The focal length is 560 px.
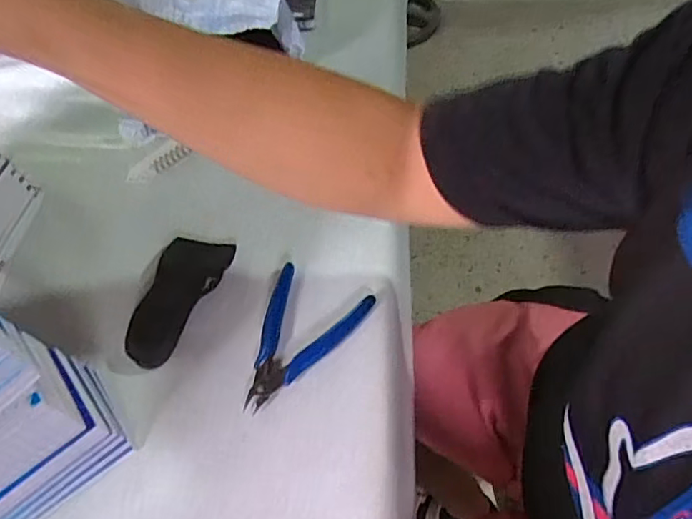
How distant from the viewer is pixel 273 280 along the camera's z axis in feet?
1.52

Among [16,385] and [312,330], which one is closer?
[16,385]

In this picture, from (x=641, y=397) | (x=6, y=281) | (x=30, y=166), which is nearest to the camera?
(x=641, y=397)

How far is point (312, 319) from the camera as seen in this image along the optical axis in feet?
1.43

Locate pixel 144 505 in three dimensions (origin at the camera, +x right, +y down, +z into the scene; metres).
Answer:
(-0.133, 0.163, 0.377)

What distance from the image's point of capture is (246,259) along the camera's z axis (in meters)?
0.47

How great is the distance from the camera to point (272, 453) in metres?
0.38

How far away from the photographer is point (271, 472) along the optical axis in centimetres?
37.3

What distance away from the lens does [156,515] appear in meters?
0.37

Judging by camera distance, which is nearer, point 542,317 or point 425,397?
point 542,317

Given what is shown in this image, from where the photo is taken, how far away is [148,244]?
1.638 feet

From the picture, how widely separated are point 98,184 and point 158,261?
12.5cm

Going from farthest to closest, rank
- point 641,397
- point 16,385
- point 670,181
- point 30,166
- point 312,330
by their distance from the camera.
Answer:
point 30,166 → point 312,330 → point 16,385 → point 641,397 → point 670,181

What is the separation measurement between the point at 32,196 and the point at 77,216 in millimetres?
47

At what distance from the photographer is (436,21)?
6.009 ft

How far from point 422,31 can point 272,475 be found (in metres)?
1.68

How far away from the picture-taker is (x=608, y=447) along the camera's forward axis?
30.2 cm

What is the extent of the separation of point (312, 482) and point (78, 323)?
0.24 m

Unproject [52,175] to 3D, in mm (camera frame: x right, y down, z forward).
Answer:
(-283, -81, 556)

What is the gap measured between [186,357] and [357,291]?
14.0cm

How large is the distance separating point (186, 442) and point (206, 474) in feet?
0.10

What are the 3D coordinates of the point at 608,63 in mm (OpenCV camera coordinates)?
(115, -86, 238)

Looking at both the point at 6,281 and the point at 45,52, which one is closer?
the point at 45,52
